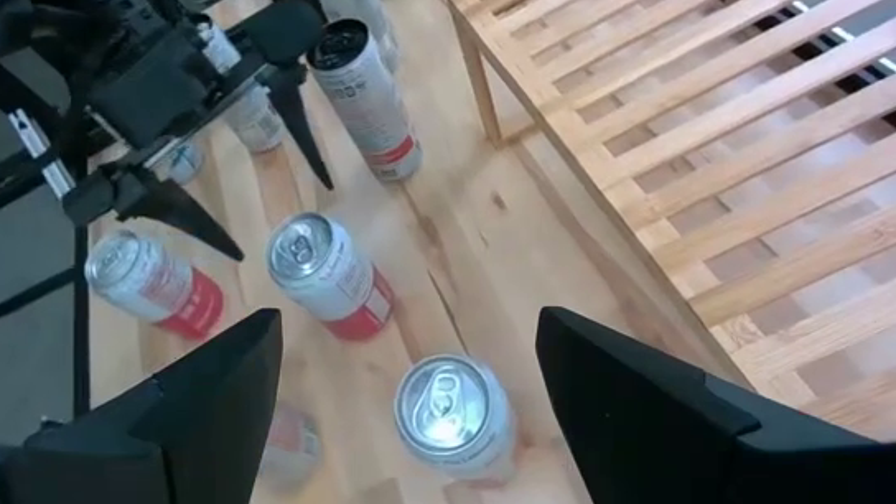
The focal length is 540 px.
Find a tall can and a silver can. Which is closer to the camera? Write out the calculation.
Tall can: pixel (457, 419), depth ≈ 28.8 cm
Silver can: pixel (251, 116), depth ≈ 57.4 cm
Compare the depths: 28.8 < 57.4
Answer: tall can
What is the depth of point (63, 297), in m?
1.91
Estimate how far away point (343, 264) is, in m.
0.38
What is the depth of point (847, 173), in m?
0.23
